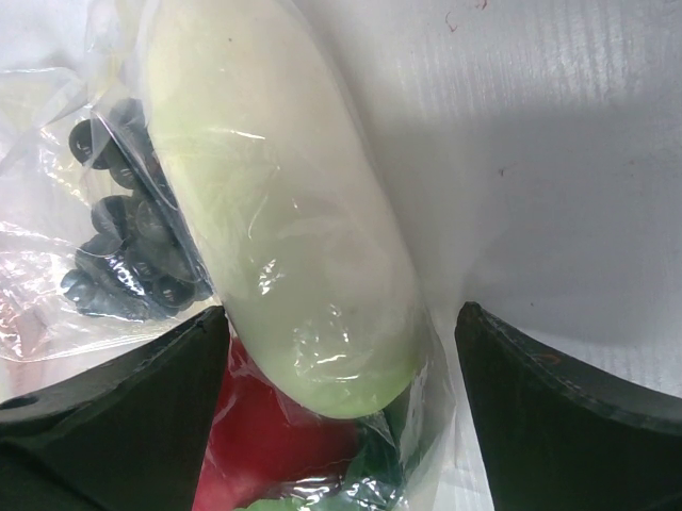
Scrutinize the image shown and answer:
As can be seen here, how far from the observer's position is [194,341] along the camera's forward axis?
0.378 ft

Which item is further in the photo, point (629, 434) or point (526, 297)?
point (526, 297)

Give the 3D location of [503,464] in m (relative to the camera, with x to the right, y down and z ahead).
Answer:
(0.038, 0.049, 0.108)

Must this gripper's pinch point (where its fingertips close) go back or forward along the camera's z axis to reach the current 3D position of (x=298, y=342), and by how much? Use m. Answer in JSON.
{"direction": "back", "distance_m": 0.024}

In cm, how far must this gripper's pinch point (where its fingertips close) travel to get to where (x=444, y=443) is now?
7.2

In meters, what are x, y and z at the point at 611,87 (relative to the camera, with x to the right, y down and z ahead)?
(0.064, -0.040, 0.108)

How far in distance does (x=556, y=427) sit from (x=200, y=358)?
84 mm

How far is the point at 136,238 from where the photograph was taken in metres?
0.17

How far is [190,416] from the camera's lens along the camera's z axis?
0.367ft

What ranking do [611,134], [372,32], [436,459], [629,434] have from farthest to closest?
[436,459]
[372,32]
[611,134]
[629,434]

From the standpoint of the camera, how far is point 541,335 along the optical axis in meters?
0.14

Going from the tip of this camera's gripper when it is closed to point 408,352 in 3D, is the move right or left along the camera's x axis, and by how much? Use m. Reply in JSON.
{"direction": "right", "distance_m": 0.020}

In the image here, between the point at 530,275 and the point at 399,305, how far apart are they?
0.136ft

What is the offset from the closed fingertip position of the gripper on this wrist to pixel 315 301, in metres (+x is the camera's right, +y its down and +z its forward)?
(-0.006, -0.004, -0.025)

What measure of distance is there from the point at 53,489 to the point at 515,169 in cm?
12.2

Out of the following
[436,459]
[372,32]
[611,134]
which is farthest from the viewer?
[436,459]

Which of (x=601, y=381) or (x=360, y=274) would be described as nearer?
(x=601, y=381)

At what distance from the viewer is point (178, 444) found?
10.5 cm

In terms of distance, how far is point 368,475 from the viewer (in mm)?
147

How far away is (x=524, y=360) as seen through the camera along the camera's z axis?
0.10 metres

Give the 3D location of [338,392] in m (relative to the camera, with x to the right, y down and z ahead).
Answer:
(-0.001, 0.038, 0.129)

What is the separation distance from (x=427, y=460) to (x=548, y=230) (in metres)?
0.10

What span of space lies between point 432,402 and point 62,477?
0.13 metres

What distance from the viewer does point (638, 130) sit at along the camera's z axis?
10.9 centimetres

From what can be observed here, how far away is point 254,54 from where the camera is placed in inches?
4.62

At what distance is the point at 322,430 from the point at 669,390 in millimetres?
101

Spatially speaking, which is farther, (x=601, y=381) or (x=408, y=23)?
(x=408, y=23)
